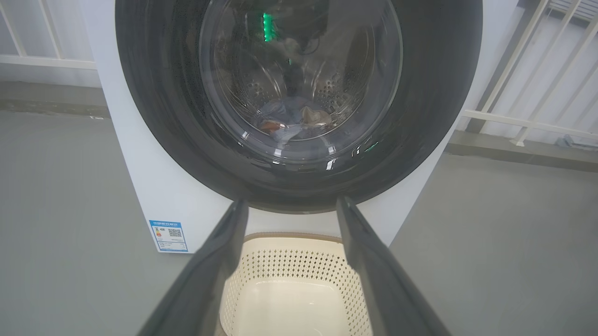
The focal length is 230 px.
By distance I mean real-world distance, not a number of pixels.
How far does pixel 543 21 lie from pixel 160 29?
160.5cm

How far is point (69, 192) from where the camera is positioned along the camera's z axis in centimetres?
70.2

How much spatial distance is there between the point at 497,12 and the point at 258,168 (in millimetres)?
432

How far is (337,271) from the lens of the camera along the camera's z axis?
1.823 ft

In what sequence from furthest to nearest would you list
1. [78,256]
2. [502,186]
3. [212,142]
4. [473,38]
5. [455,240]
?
1. [502,186]
2. [455,240]
3. [78,256]
4. [212,142]
5. [473,38]

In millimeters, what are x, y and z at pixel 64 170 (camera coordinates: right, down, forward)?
(-841, -38, 775)

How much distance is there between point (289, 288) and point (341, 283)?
0.129 m

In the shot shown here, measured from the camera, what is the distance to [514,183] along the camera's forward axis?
1.201 m

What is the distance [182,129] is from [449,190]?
1.143 m

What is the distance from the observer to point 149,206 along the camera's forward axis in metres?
0.491

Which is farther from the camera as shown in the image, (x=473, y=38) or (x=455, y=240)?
(x=455, y=240)

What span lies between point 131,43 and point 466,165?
154.5cm

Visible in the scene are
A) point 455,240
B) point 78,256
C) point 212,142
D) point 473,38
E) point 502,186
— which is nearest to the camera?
point 473,38

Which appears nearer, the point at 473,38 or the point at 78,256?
the point at 473,38

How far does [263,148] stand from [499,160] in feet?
5.456

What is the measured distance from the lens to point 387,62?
1.100 feet

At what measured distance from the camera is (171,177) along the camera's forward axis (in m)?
0.447

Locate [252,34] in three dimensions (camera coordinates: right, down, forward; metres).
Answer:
(-0.068, -0.213, 0.326)

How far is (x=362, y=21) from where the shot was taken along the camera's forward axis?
307 millimetres

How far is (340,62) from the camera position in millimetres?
350

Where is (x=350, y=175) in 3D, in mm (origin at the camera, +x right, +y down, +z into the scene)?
(92, -9, 416)

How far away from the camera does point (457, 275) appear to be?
676 mm

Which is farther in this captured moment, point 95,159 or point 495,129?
point 495,129
